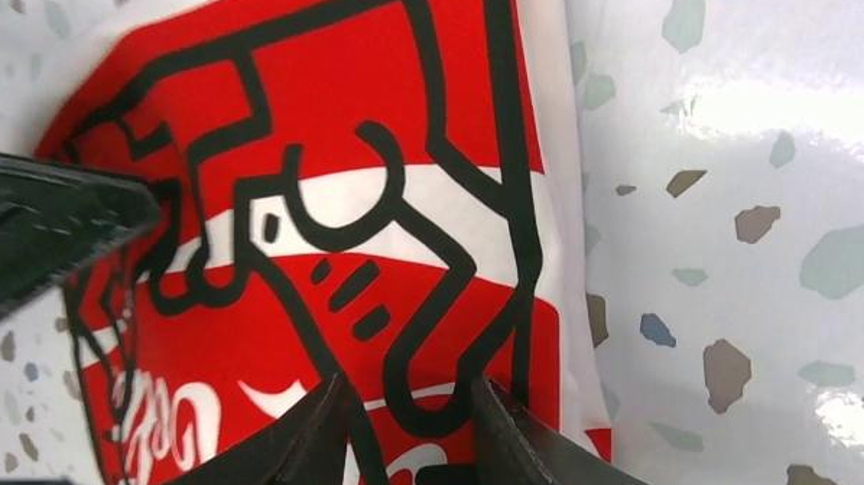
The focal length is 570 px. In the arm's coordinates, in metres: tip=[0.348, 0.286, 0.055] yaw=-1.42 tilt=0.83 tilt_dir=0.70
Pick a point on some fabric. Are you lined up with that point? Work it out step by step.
Fabric: pixel (348, 136)
Where the gripper would land, going straight down: (431, 377)
Gap right in the picture ≈ -0.029 m
Gap up in the picture ≈ 0.067 m
Picture right, in the arm's axes = (cos(yaw), sin(yaw)) = (cos(-1.42), sin(-1.42)) = (0.150, -0.989)
Picture up, in the arm's axes = (-sin(yaw), cos(yaw)) = (0.989, 0.150)
Move = gap right * picture right + gap up * picture up = -0.029 * (0.150, -0.989) + 0.067 * (0.989, 0.150) = (0.062, 0.039) m
Target = tip + move = (0.348, 0.286) + (0.062, 0.039) = (0.410, 0.325) m
Length of the move = sqrt(0.062^2 + 0.039^2) = 0.073 m
Lined up (within 0.02 m)? 0.073 >= 0.02, so no
